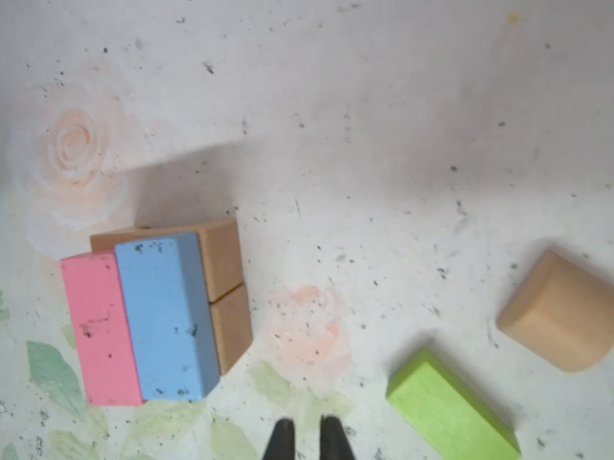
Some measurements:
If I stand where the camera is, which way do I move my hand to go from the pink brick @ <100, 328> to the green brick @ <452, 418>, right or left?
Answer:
Right.
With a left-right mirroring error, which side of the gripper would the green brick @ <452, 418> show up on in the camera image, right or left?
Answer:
Left.
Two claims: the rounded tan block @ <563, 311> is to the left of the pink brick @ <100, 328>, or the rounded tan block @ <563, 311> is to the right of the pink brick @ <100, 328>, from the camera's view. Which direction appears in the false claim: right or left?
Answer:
Left.
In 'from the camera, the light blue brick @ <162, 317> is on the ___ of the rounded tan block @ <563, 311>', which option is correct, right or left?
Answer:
Left.
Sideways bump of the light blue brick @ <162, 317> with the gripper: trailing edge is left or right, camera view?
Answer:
Right.
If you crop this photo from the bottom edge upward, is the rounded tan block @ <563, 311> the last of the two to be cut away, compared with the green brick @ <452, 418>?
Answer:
Yes.
